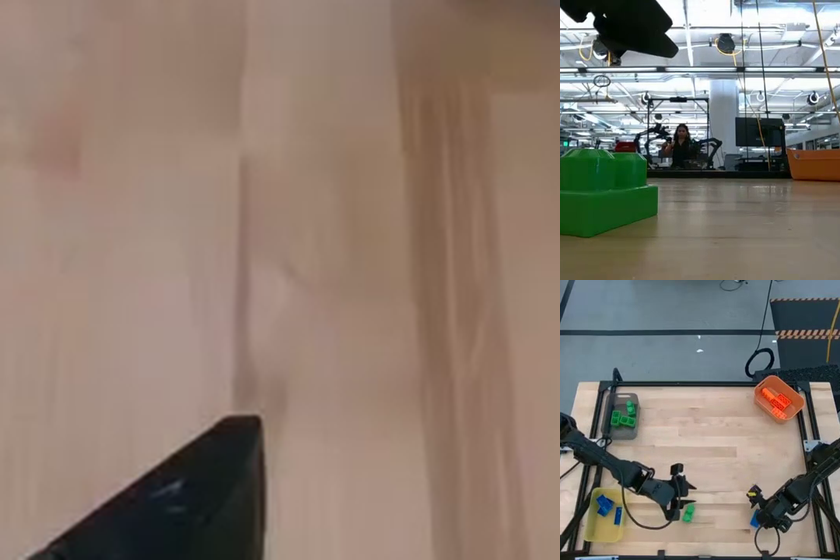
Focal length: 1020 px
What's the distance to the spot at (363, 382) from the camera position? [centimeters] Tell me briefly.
Estimated at 25.5 cm.

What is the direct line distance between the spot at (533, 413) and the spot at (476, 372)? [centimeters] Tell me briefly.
1.8 cm

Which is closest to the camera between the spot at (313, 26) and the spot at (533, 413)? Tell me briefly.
I'd say the spot at (533, 413).

